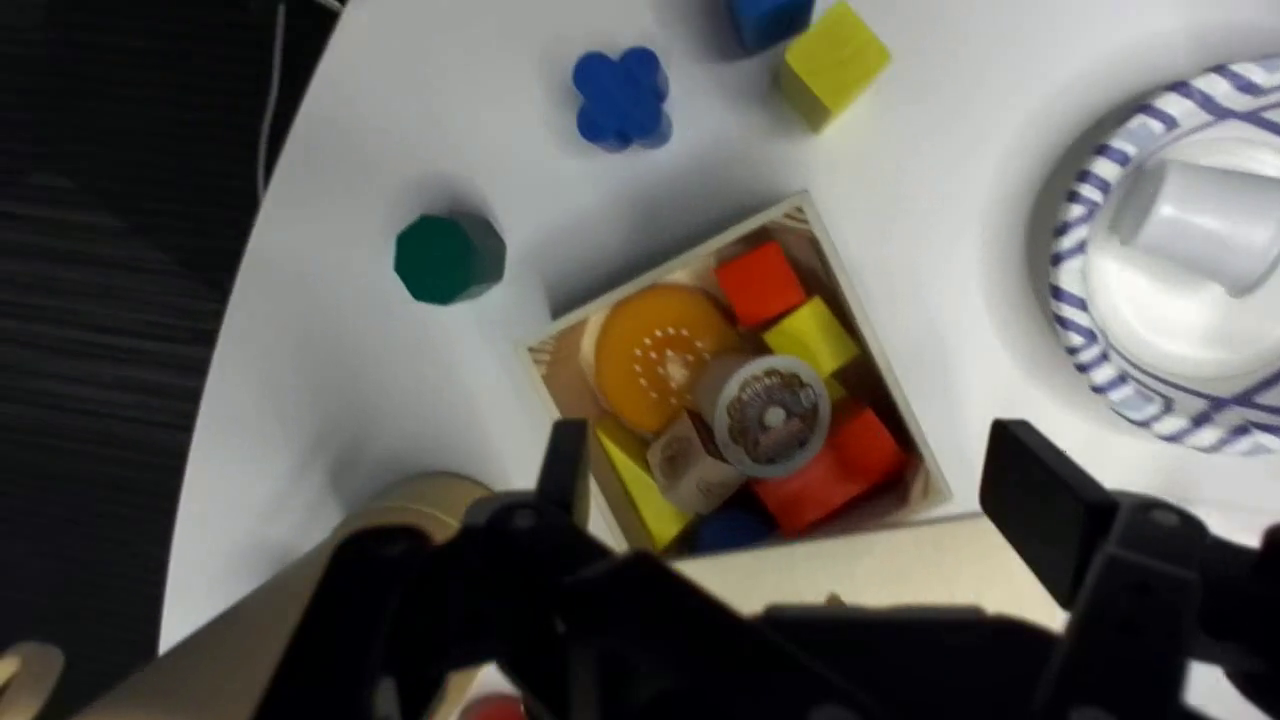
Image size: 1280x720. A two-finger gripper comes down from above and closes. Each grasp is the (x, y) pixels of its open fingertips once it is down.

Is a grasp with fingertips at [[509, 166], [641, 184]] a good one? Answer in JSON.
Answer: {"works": false, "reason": "slips"}

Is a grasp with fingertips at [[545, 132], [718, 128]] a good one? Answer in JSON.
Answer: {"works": true}

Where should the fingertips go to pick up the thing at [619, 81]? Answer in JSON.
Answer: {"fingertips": [[567, 112], [692, 102]]}

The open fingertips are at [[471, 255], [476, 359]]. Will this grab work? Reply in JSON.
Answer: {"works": false, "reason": "finger_hits_object"}

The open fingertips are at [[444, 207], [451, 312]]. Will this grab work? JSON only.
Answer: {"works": true}

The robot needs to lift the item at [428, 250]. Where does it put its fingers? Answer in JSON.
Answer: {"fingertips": [[454, 194], [468, 322]]}

